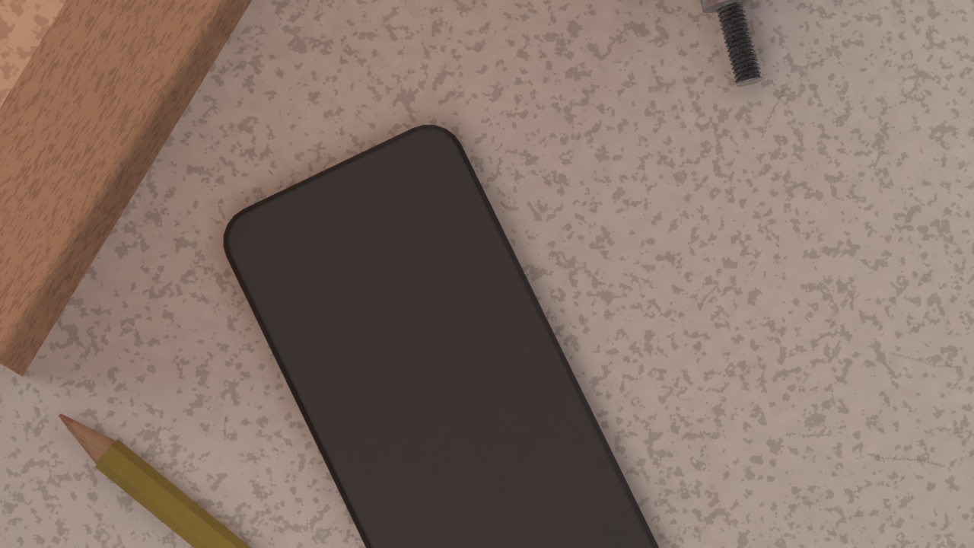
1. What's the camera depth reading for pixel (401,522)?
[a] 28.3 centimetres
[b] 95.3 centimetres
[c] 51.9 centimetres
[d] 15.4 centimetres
[b] 95.3 centimetres
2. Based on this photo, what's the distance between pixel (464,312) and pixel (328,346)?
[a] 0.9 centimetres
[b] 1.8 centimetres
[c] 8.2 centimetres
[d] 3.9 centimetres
[d] 3.9 centimetres
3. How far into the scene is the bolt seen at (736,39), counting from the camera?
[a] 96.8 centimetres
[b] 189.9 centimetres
[a] 96.8 centimetres
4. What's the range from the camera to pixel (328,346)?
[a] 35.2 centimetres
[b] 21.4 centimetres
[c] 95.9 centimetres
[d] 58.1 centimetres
[c] 95.9 centimetres
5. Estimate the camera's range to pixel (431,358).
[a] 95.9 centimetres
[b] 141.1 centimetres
[a] 95.9 centimetres
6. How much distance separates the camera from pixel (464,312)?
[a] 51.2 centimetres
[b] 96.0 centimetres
[b] 96.0 centimetres
